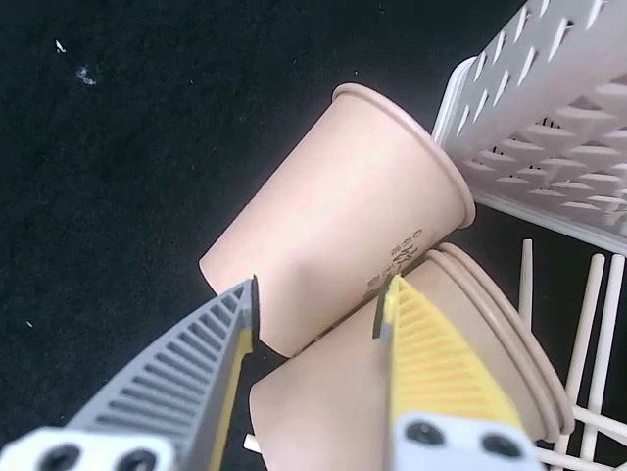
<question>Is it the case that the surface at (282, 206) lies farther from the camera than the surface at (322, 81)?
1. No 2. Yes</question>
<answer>1</answer>
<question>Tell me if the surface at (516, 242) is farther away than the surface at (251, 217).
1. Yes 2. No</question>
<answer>1</answer>
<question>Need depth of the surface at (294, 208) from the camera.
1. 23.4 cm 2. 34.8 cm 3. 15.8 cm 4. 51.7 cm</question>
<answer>3</answer>
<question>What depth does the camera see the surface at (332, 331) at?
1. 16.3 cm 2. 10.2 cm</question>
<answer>1</answer>
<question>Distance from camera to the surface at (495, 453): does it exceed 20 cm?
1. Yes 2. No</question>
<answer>2</answer>
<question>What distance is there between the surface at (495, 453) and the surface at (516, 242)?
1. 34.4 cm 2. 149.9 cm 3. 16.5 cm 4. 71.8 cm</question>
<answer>3</answer>
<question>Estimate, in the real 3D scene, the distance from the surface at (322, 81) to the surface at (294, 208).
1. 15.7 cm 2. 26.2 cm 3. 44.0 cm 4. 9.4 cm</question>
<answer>4</answer>
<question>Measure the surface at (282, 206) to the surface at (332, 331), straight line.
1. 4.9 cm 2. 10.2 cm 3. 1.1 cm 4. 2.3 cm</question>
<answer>1</answer>
